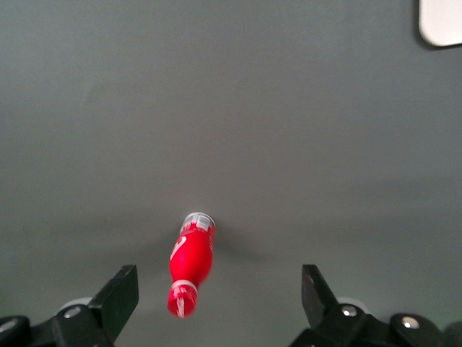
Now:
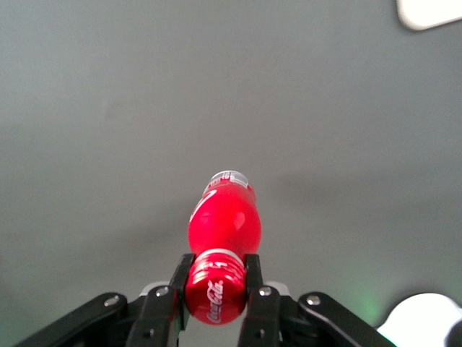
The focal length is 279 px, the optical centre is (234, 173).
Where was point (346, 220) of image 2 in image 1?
[334, 238]
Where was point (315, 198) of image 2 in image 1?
[304, 212]
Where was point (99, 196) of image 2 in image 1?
[74, 185]
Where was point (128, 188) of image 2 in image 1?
[106, 180]
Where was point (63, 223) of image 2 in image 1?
[32, 208]
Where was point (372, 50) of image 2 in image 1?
[385, 63]
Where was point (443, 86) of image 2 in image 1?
[455, 110]
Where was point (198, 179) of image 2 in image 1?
[182, 179]
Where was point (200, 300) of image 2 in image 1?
moved
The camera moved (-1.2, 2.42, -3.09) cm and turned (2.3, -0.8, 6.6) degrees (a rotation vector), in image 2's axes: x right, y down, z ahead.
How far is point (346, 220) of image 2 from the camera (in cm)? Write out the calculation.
Same point in image 1: (334, 238)
Lens distortion: small
With the camera's turn undone = (334, 238) rotated by (-2.3, 0.8, -6.6) degrees = (347, 238)
Parallax in y = 238 - 220 = 18 px
Pixels from centre = 238 - 173 = 65 px
Depth = (focal length * move down - pixels from centre * move ahead) / parallax = (279 * 2.42 - 65 * (-3.09)) / 18 = (675.18 - (-200.85)) / 18 = 876.03 / 18 = 48.7 cm
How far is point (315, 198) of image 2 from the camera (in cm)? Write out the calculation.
Same point in image 1: (304, 212)
Lens distortion: small
With the camera's turn undone = (304, 212) rotated by (-2.3, 0.8, -6.6) degrees = (313, 215)
Parallax in y = 215 - 198 = 17 px
Pixels from centre = 215 - 173 = 42 px
Depth = (focal length * move down - pixels from centre * move ahead) / parallax = (279 * 2.42 - 42 * (-3.09)) / 17 = (675.18 - (-129.78)) / 17 = 804.96 / 17 = 47.4 cm
